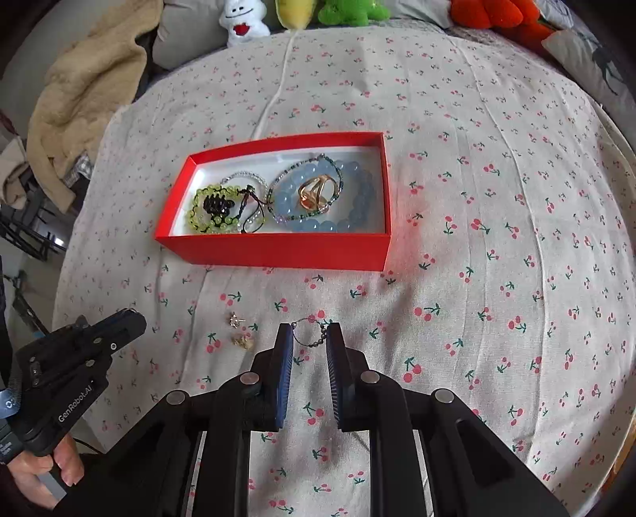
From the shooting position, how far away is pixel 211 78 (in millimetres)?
328

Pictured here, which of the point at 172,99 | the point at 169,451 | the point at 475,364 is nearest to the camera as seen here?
the point at 169,451

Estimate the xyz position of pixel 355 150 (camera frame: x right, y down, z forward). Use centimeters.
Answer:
(3.5, -9.4, 17.6)

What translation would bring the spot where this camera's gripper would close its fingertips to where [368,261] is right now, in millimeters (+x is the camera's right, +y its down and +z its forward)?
(39, -41, 39)

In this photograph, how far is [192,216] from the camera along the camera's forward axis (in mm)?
193

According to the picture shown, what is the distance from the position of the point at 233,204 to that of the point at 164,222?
6.5cm

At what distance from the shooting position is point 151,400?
173mm

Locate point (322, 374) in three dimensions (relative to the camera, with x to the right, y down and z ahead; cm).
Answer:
(0.8, 7.5, 16.3)

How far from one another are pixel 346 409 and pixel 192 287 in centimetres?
19.2

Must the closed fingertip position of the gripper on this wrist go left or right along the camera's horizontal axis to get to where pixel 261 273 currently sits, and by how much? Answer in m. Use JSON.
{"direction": "left", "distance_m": 0.043}

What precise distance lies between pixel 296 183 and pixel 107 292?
0.282 meters

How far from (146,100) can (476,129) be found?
0.665 meters

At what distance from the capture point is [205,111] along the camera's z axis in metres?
0.321

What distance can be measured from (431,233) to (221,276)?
7.20 inches

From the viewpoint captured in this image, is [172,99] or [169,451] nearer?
[169,451]

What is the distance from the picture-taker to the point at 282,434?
145mm

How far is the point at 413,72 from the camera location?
0.243m

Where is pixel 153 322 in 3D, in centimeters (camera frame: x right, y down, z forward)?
(-16.1, 5.5, 20.8)

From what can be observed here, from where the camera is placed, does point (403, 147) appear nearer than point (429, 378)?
No

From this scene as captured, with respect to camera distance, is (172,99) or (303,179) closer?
(303,179)

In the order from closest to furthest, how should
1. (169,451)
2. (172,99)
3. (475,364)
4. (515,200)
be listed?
1. (169,451)
2. (475,364)
3. (515,200)
4. (172,99)

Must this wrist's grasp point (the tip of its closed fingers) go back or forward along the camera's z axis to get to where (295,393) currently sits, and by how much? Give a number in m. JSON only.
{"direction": "forward", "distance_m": 0.031}

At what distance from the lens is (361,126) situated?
22.7 centimetres

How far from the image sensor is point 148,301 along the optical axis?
0.218 meters

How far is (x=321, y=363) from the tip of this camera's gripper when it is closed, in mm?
49

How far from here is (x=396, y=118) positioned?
0.718ft

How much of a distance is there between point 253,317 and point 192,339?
6.2 cm
